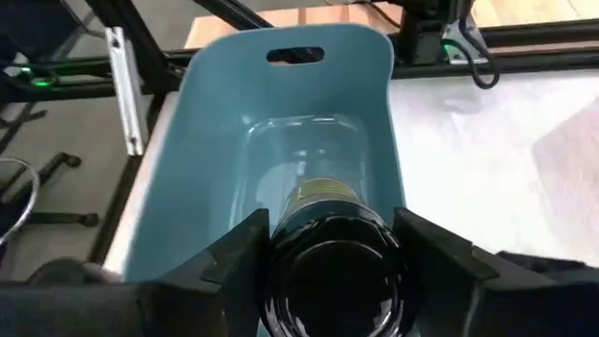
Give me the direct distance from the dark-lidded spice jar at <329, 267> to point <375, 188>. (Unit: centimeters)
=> 24.5 cm.
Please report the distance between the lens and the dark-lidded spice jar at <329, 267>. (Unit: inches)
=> 3.1 in.
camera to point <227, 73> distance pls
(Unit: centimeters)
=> 32.7 cm.
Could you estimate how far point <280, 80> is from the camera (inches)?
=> 13.7 in.
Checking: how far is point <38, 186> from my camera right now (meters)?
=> 1.343 m.
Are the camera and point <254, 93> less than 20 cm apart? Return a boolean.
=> False
